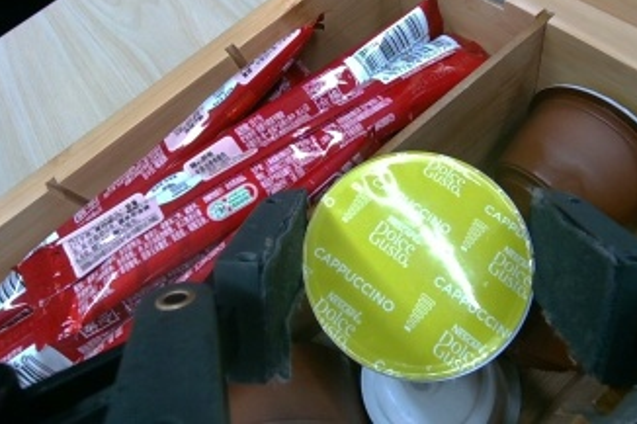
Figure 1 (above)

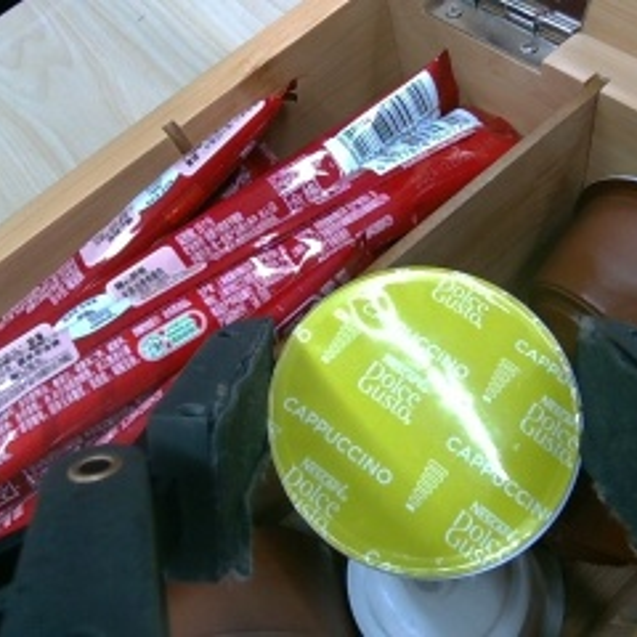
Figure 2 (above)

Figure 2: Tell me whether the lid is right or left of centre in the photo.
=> right
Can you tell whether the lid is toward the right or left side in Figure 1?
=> right
